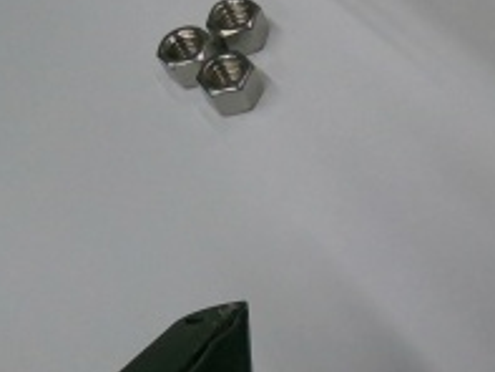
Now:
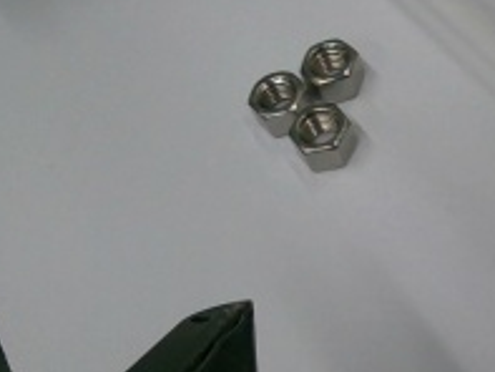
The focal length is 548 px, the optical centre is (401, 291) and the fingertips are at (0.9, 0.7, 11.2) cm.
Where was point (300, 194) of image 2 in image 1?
[212, 141]
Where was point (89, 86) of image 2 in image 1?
out of view
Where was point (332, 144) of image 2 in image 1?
[237, 86]
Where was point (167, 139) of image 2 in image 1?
[78, 95]
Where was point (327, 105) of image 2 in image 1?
[233, 53]
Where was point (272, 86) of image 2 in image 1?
[180, 40]
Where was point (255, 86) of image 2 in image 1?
[163, 39]
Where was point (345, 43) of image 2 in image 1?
out of view
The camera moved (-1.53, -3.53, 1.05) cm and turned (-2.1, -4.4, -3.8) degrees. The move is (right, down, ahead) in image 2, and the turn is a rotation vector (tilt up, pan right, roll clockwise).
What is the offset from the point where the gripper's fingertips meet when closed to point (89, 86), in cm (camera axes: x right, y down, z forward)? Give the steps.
Match in image 1: out of view, so can't triangulate
Depth ≈ 24.1 cm
Right of the camera ≈ -13.9 cm
Down from the camera ≈ -9.1 cm
From the fingertips = (right, down, depth) - fingertips = (-13.9, -9.1, 24.1) - (0.9, 0.7, 11.2) = (-14.8, -9.8, 12.9) cm
Between the fingers? no
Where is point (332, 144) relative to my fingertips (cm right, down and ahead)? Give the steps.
Match in image 1: (237, 86)
Lens distortion: small
With the camera's turn undone = (237, 86) rotated by (2.1, 4.4, 3.8) degrees = (294, 58)
Parallax in y = 58 - 144 = -86 px
Pixels from centre = 58 - 291 = -233 px
Depth = (focal length × move down - pixels from centre × move ahead) / parallax = (548 × (-3.53) - (-233) × 1.05) / (-86) = (-1934.44 - (-244.65)) / (-86) = -1689.79 / (-86) = 19.6 cm
Right of the camera = (x - centre x) × depth / focal length = (332 - 401) × 19.6 / 548 = -2.5 cm
Down from the camera = (y - centre y) × depth / focal length = (144 - 291) × 19.6 / 548 = -5.3 cm
From the fingertips = (right, down, depth) - fingertips = (-2.5, -5.3, 19.6) - (0.9, 0.7, 11.2) = (-3.4, -6.0, 8.4) cm
Between the fingers? no
